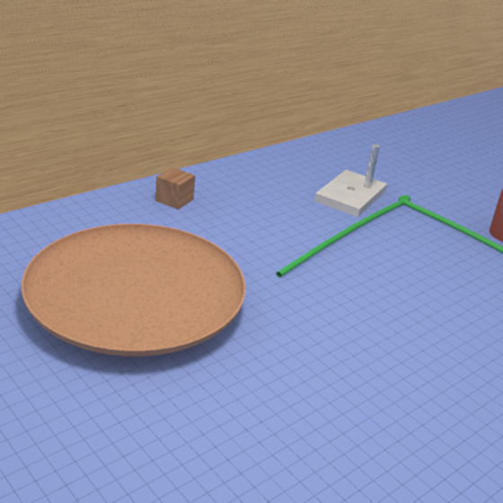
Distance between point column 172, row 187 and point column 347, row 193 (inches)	8.3 inches
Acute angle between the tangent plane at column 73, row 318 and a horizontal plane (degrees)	0 deg
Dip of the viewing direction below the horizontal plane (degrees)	32 deg
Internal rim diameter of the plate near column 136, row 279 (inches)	7.7 inches
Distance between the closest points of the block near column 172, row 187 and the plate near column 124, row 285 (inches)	3.2 inches
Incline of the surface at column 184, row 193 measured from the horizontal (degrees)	90 deg
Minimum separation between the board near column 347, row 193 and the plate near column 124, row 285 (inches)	7.7 inches
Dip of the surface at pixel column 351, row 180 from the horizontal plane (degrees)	0 deg
